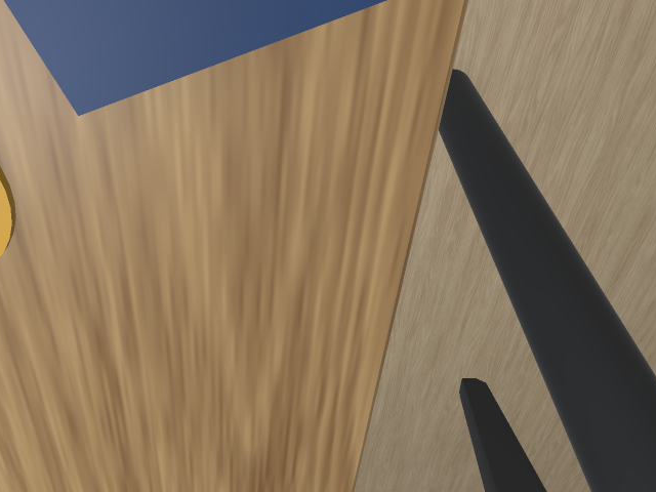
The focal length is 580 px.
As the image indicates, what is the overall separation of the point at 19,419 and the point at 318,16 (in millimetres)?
269

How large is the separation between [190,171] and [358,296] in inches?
3.60

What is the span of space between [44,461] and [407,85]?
0.936 feet

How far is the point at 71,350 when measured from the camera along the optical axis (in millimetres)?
272

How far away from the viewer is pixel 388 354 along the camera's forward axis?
155.4cm

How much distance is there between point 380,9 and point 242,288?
127 millimetres

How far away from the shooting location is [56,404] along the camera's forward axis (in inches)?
11.62

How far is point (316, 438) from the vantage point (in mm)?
318

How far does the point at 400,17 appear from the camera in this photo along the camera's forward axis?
0.19 metres

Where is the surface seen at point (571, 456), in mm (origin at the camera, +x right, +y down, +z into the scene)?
(767, 664, 1852)

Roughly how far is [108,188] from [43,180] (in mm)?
24

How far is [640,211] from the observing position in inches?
51.39

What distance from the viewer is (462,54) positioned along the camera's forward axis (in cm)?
108.5

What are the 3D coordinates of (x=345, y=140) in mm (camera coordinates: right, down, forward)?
(7, -38, 213)

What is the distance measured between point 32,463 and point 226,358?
0.474ft

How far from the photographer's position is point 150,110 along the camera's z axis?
20.3 cm

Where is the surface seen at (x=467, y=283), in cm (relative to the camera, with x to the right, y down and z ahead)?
(33.8, 9.1, 141.5)

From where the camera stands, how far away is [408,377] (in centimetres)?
161.1
